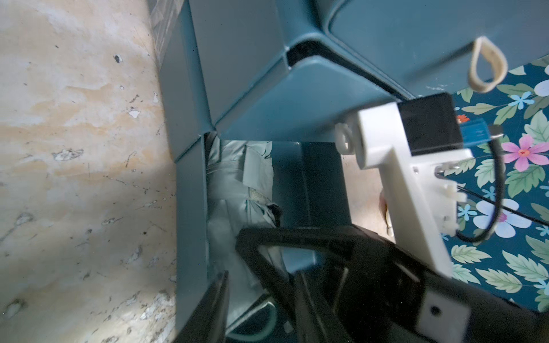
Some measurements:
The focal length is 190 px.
### From this vantage point, how far off is the point at <272, 132>?
I'd say 12.7 cm.

### depth of the point at <98, 311>
Maybe 12.2 cm.

### Tell me the distance from the camera to the point at <162, 111>.
The camera is 17.5 cm from the point at <162, 111>.

### Quick one: depth of the point at <240, 310>?
Estimated at 11.7 cm.

### Kindly provide the distance between the point at <98, 311> and the point at <126, 127>.
Estimated: 12.2 cm.

### Guess how far the point at <126, 127> is from the lens.
Looks like 15.4 cm.

